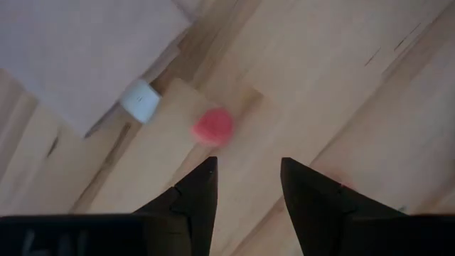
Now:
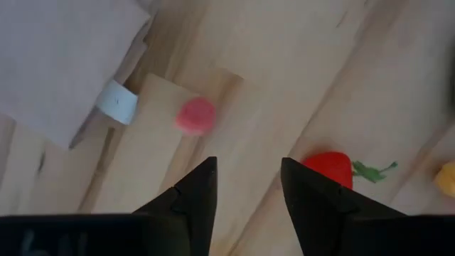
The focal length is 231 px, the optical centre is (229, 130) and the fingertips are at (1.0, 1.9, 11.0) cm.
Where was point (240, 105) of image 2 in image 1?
[258, 122]
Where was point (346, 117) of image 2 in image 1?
[362, 150]
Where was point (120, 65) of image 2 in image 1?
[151, 65]
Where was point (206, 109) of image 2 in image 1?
[225, 121]
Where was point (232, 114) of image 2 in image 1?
[249, 130]
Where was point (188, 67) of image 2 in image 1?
[215, 78]
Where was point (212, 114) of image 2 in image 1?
[230, 127]
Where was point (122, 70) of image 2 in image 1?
[152, 70]
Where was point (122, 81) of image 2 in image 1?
[149, 81]
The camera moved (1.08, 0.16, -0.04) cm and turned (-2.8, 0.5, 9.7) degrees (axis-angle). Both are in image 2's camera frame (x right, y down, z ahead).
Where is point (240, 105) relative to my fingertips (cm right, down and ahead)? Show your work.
Same point in image 1: (258, 122)
Lens distortion: small
With the camera's turn undone = (258, 122) rotated by (2.8, -0.5, -9.7) degrees = (253, 106)
Parallax in x = 253 − 240 = 13 px
Pixels from centre = 253 − 229 = 24 px
Depth = (focal length × move right − pixels from centre × move ahead) ÷ parallax = (231 × 1.08 − 24 × (-0.04)) ÷ 13 = (249.48 − (-0.96)) ÷ 13 = 250.44 ÷ 13 = 19.3 cm
Right of the camera = (x − centre x) × depth ÷ focal length = (240 − 229) × 19.3 ÷ 231 = 0.9 cm
Down from the camera = (y − centre y) × depth ÷ focal length = (105 − 130) × 19.3 ÷ 231 = -2.1 cm
Offset = (right, down, depth) − fingertips = (0.9, -2.1, 19.3) − (1.0, 1.9, 11.0) = (-0.1, -4.0, 8.3) cm
Would closing now pinch that exact spot? no
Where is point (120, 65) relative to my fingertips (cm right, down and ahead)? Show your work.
Same point in image 1: (151, 65)
Lens distortion: small
With the camera's turn undone = (151, 65) rotated by (2.8, -0.5, -9.7) degrees = (137, 67)
Parallax in x = 137 − 120 = 17 px
Pixels from centre = 137 − 229 = -92 px
Depth = (focal length × move right − pixels from centre × move ahead) ÷ parallax = (231 × 1.08 − (-92) × (-0.04)) ÷ 17 = (249.48 − 3.68) ÷ 17 = 245.8 ÷ 17 = 14.5 cm
Right of the camera = (x − centre x) × depth ÷ focal length = (120 − 229) × 14.5 ÷ 231 = -6.8 cm
Down from the camera = (y − centre y) × depth ÷ focal length = (65 − 130) × 14.5 ÷ 231 = -4.1 cm
Offset = (right, down, depth) − fingertips = (-6.8, -4.1, 14.5) − (1.0, 1.9, 11.0) = (-7.8, -6.0, 3.5) cm
Would closing now pinch that exact spot? no
